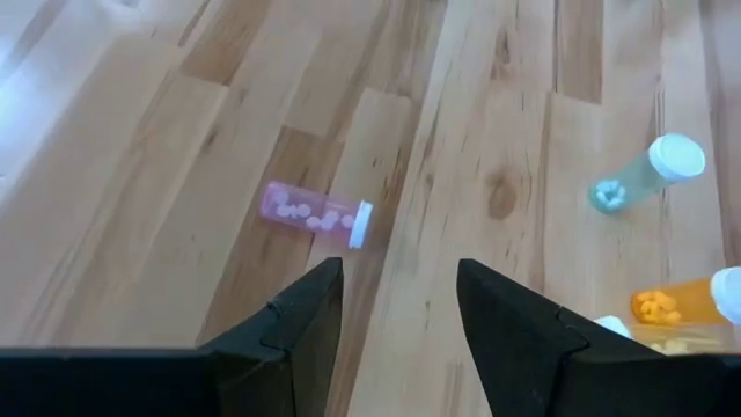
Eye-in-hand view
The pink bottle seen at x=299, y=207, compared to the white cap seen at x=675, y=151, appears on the left side in the image.
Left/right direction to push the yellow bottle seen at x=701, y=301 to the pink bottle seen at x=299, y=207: left.
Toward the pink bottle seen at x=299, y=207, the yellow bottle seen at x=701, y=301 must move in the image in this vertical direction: up.
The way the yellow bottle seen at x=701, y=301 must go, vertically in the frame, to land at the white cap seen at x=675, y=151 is up.
